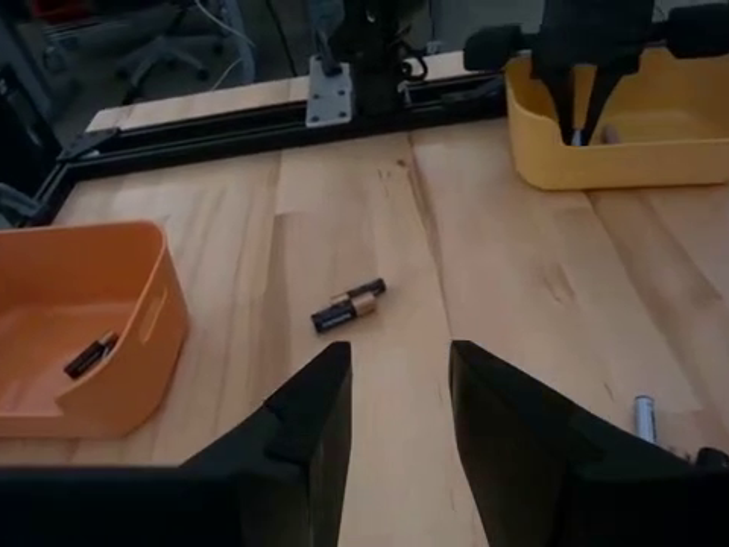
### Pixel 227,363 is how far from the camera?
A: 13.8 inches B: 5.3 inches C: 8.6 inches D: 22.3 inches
A

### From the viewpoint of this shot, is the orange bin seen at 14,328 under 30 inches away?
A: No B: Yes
B

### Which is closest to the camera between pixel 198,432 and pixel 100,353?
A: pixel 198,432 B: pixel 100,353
A

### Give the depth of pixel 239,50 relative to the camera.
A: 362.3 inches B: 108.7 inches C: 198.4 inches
B

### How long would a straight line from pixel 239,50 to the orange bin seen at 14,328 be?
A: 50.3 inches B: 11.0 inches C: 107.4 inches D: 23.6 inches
C

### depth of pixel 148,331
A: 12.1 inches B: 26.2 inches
A

